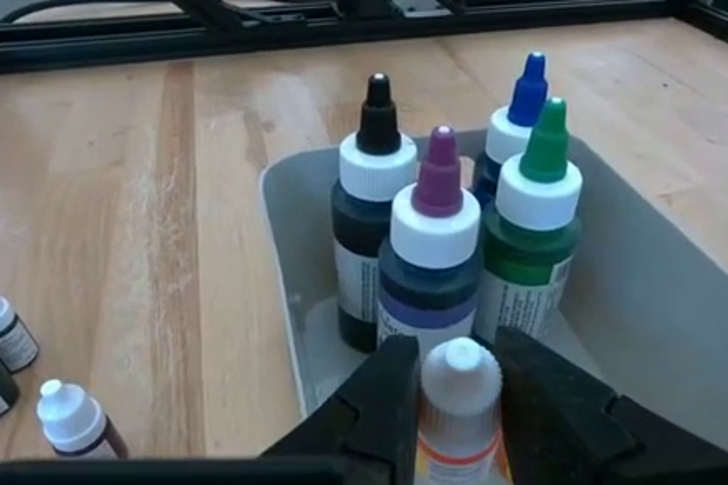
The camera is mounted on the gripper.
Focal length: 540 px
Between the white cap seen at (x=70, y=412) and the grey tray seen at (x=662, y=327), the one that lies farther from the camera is the grey tray.
